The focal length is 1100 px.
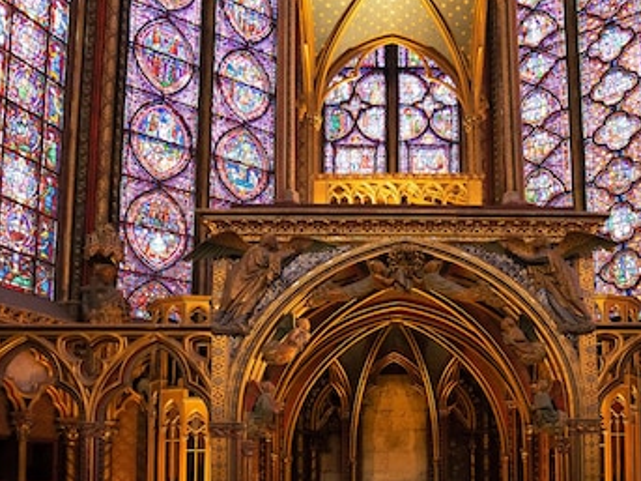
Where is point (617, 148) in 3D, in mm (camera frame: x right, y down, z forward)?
(5355, -1651, 19657)

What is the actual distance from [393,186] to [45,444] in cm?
659

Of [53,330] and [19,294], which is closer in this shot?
[53,330]

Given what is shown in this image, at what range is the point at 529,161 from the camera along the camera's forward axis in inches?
808

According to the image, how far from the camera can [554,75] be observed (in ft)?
68.1

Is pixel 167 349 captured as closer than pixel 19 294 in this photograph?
Yes

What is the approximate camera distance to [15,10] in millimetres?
16578

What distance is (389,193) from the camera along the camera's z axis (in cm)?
1416

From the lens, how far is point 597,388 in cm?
1243

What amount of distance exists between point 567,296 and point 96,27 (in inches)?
381

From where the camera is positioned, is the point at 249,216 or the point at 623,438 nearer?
the point at 249,216

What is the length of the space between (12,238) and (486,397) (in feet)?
27.1

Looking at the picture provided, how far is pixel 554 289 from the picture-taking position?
41.5ft

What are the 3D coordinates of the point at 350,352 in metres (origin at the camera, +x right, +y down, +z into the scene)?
(0.53, 2.00, 19.65)

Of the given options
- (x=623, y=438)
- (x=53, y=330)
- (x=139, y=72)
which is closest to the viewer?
(x=53, y=330)

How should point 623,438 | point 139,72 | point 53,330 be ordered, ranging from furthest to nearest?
point 139,72, point 623,438, point 53,330

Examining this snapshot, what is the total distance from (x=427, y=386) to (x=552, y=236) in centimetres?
749

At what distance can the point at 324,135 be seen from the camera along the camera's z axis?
2169cm

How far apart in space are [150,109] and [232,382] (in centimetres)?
797

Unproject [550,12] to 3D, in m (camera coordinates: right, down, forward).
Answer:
(4.42, -4.38, 21.01)

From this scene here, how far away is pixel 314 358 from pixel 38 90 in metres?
5.92

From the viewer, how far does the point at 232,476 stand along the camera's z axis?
12.4m

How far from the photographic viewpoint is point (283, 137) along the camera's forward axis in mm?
14139
